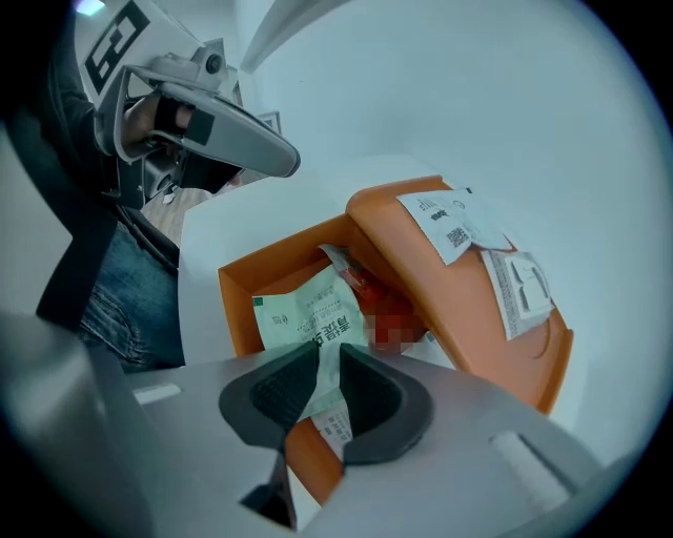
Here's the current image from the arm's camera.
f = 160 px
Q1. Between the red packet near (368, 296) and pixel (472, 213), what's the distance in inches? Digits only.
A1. 5.4

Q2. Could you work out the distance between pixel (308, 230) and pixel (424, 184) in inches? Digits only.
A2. 5.5

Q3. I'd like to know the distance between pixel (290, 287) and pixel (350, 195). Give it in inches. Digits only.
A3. 7.7

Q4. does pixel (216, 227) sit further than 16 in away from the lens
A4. Nope.

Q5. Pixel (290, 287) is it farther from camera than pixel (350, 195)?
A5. Nope.

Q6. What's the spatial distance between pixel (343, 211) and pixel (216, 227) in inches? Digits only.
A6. 8.3

